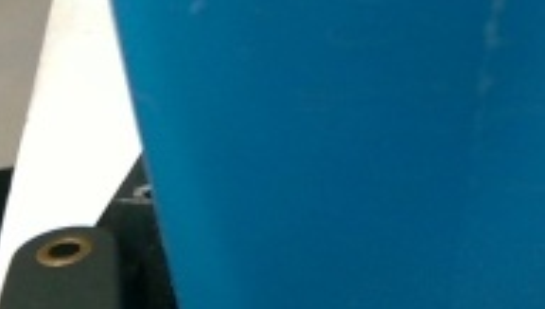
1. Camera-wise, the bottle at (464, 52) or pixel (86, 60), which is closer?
bottle at (464, 52)
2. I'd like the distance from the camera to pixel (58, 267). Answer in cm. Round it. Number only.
7
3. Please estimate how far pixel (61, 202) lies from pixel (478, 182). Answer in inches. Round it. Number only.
9
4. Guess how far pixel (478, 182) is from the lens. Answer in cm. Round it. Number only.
5
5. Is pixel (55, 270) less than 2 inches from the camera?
Nope
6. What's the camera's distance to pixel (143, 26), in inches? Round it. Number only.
2
